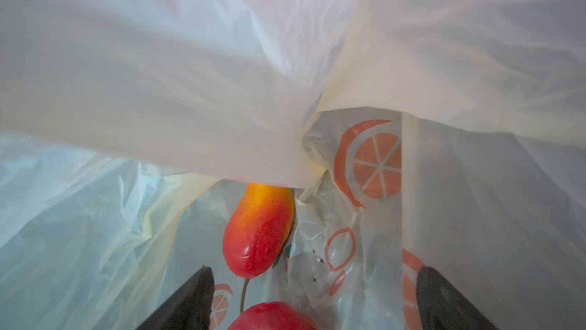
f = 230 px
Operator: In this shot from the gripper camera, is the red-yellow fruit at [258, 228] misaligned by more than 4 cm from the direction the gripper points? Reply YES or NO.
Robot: YES
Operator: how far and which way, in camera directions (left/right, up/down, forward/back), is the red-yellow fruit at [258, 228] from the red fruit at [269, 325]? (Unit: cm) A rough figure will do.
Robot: Left: 2 cm, then up: 4 cm, then forward: 4 cm
